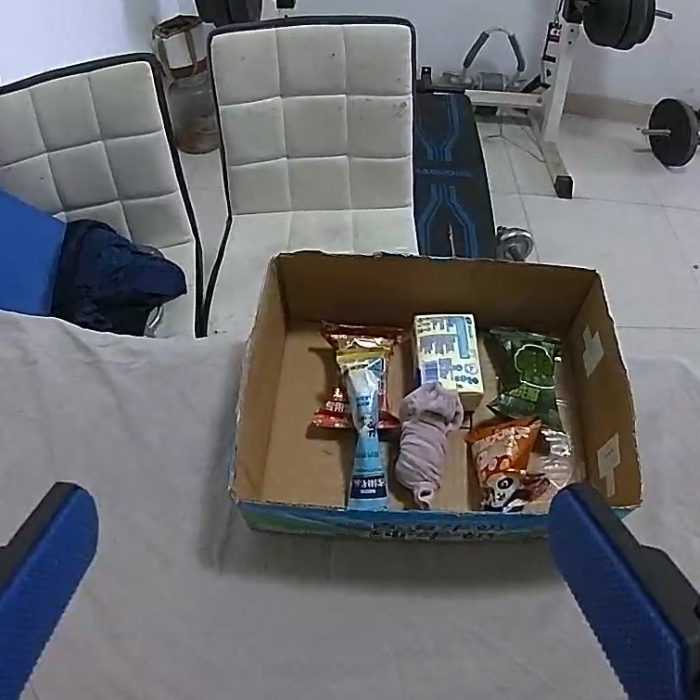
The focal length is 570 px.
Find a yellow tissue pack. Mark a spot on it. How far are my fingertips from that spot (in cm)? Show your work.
Where the fingertips would meet: at (313, 466), depth ≈ 13.1 cm
Yellow tissue pack: at (447, 350), depth ≈ 56.1 cm
Forward = object depth - fingertip depth = 56.1 - 13.1 = 43.0 cm
Right of the fingertips ≈ 13.4 cm
Down from the fingertips ≈ -0.2 cm
Total distance = sqrt(forward^2 + right^2 + down^2) = sqrt(43.0^2 + 13.4^2 + (-0.2)^2) = 45.0 cm
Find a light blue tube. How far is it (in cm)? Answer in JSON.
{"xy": [369, 447], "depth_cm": 50.5}
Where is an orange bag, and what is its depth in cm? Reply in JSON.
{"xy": [504, 460], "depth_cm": 47.6}
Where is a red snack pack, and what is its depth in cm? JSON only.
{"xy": [332, 413], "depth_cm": 55.0}
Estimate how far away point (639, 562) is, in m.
0.079
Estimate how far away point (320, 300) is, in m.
0.615
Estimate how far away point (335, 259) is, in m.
0.572
